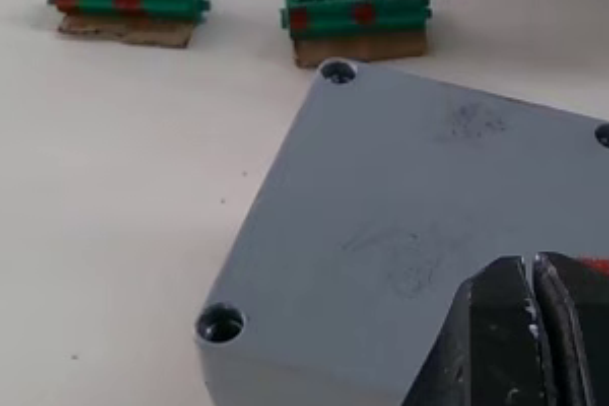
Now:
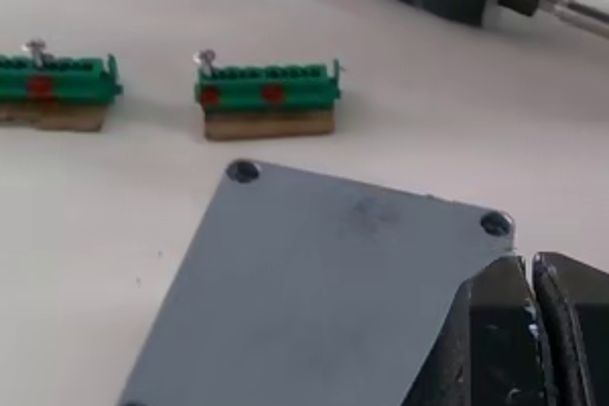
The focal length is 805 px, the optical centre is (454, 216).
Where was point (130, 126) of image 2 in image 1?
[218, 44]
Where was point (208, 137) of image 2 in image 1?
[297, 62]
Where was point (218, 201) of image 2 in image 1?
[310, 105]
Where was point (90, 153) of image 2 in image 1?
[177, 69]
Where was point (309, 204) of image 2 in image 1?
[410, 108]
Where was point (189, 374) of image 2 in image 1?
[282, 277]
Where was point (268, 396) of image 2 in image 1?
[367, 305]
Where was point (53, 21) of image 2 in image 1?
out of view
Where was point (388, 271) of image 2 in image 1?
[495, 181]
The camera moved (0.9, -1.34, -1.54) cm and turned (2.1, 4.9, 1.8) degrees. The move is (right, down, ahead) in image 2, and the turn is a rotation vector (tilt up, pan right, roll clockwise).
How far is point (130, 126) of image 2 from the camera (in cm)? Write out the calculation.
In image 1: (218, 44)
Lens distortion: small
With the camera's turn undone = (218, 44) rotated by (-2.1, -4.9, -1.8) degrees = (138, 79)
Parallax in y = 79 − 126 = -47 px
Pixels from centre = 79 − 216 = -137 px
Depth = (focal length × move down − pixels from centre × move ahead) ÷ parallax = (805 × (-1.34) − (-137) × (-1.54)) ÷ (-47) = (-1078.7 − 210.98) ÷ (-47) = -1289.68 ÷ (-47) = 27.4 cm
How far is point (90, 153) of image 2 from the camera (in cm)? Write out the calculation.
In image 1: (177, 69)
Lens distortion: small
With the camera's turn undone = (177, 69) rotated by (-2.1, -4.9, -1.8) degrees = (95, 105)
Parallax in y = 105 − 153 = -48 px
Pixels from centre = 105 − 216 = -111 px
Depth = (focal length × move down − pixels from centre × move ahead) ÷ parallax = (805 × (-1.34) − (-111) × (-1.54)) ÷ (-48) = (-1078.7 − 170.94) ÷ (-48) = -1249.64 ÷ (-48) = 26.0 cm
